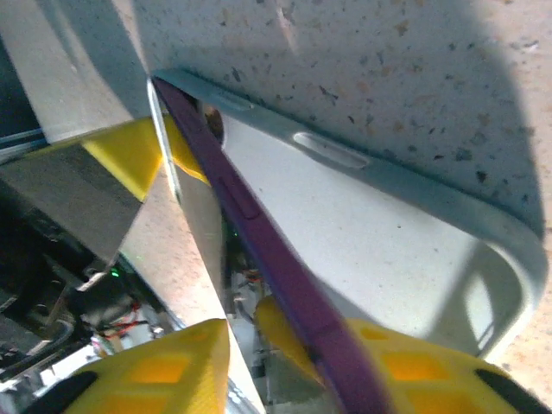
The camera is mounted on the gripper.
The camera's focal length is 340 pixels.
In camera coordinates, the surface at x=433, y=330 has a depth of 8.8 cm.
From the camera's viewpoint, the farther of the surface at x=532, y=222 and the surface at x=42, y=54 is the surface at x=42, y=54.
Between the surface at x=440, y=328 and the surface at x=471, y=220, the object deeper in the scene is the surface at x=440, y=328.
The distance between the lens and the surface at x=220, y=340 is 8.1 cm.
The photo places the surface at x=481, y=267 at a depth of 7.2 cm.
